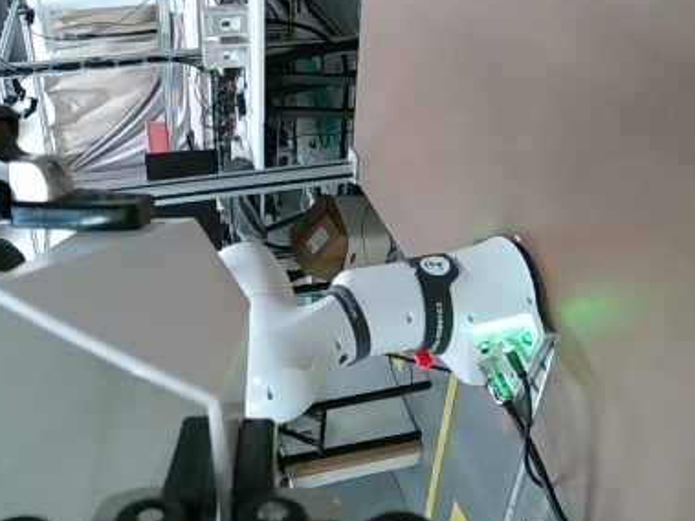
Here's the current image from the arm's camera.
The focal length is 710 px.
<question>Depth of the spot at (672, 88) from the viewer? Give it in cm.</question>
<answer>67 centimeters</answer>
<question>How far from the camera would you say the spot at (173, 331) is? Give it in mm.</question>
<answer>160 millimeters</answer>
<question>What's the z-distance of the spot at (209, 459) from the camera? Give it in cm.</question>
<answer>14 centimeters</answer>
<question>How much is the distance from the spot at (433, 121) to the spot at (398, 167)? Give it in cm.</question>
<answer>20 centimeters</answer>
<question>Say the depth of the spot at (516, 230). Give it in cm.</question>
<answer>98 centimeters</answer>
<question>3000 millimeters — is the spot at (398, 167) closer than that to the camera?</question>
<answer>yes</answer>
